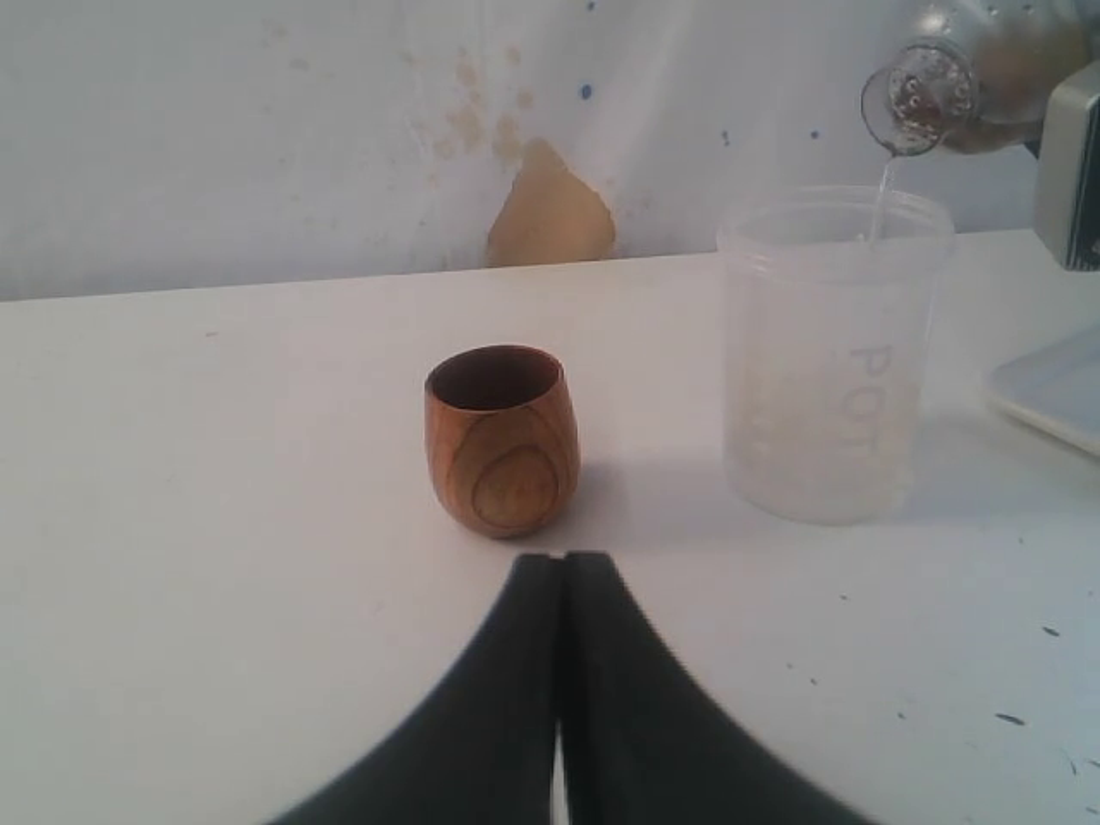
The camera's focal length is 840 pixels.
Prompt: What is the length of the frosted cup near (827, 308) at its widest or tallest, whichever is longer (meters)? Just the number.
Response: 0.161

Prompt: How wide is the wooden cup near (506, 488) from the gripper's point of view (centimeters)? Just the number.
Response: 6.9

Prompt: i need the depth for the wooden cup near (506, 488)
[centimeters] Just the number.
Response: 38.3

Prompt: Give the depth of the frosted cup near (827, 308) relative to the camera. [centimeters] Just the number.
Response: 34.9

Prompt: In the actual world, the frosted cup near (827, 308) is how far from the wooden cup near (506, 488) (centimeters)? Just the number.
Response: 15.9

